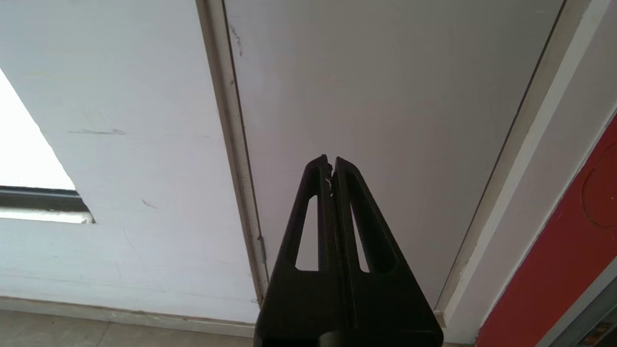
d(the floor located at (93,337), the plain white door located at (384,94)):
1292 millimeters.
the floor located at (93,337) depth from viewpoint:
1194 millimeters.
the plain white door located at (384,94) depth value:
632 millimeters.
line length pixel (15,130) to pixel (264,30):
696 millimeters.
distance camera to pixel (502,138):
655 millimeters.
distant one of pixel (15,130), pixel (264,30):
Pixel (15,130).
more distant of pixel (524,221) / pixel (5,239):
Pixel (5,239).
